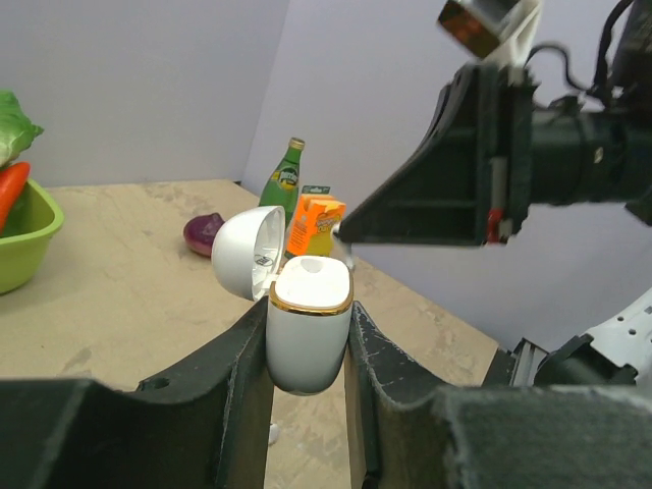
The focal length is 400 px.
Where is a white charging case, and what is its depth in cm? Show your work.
Location: (311, 292)
Opposite edges: (248, 211), (337, 373)
Size in the image = √((337 - 248)² + (373 - 211)²) = 185 px
Physical size ≈ 5.6 cm
Distance from the camera = focal length · physical size / size in the image = 400 · 5.6 / 185 = 12.1 cm
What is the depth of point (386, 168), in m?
0.803
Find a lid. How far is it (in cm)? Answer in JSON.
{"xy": [250, 241], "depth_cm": 11.9}
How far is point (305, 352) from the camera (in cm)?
10.7
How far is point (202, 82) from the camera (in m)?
0.778
